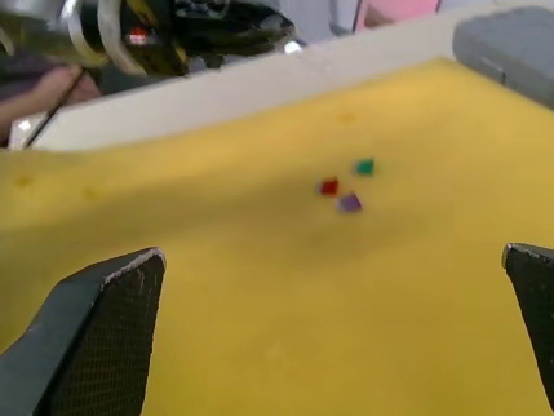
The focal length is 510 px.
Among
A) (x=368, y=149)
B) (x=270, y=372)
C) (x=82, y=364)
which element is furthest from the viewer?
(x=368, y=149)

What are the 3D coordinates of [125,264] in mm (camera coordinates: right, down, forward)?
(-25, 10, 87)

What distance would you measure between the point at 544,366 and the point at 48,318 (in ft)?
0.27

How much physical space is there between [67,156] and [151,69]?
224 mm

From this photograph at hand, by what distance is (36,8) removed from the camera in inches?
14.31

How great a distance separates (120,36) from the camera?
0.34 metres

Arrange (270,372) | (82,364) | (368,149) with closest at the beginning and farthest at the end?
(82,364) < (270,372) < (368,149)

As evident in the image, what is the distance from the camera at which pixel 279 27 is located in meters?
0.32

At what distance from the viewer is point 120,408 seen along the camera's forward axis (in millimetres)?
77

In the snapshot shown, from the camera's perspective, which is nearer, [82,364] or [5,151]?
[82,364]

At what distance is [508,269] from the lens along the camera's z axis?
0.10 m

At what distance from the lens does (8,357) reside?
6.3 centimetres

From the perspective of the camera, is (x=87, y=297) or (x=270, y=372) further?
(x=270, y=372)

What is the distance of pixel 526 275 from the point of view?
0.10 m

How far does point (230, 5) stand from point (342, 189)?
16.6cm

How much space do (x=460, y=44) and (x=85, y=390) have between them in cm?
67.8

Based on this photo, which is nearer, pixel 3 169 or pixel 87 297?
pixel 87 297

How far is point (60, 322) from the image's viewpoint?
0.07 m

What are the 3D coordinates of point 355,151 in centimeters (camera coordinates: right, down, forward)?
(7.1, -5.0, 46.3)

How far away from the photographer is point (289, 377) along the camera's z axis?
27.5 centimetres

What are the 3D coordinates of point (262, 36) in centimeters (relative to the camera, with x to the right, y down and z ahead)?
(-0.9, -10.6, 32.1)
